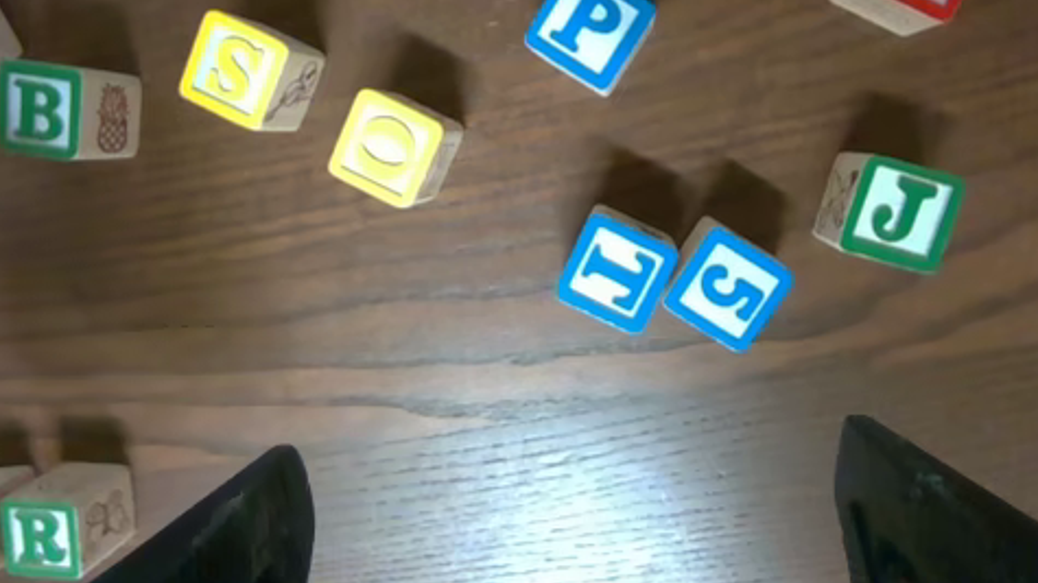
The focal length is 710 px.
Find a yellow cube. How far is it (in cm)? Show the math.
Location: (400, 140)
Endpoints: (374, 195), (416, 103)
Apparent span = √((416 - 374)² + (195 - 103)²) = 101 px
Actual span ≈ 3.2 cm
Distance = focal length × actual span / apparent span = 710 × 3.2 / 101 = 22.5 cm
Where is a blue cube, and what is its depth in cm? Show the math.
Location: (595, 18)
Endpoints: (549, 0), (634, 53)
Apparent span = √((634 - 549)² + (53 - 0)²) = 100 px
Actual span ≈ 3.0 cm
Distance = focal length × actual span / apparent span = 710 × 3.0 / 100 = 21.3 cm
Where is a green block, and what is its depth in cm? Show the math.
Location: (42, 86)
Endpoints: (37, 156), (41, 65)
Apparent span = √((41 - 37)² + (156 - 65)²) = 91 px
Actual span ≈ 3.0 cm
Distance = focal length × actual span / apparent span = 710 × 3.0 / 91 = 23.4 cm
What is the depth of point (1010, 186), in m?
0.23
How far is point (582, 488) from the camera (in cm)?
26.3
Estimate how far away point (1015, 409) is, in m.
0.24
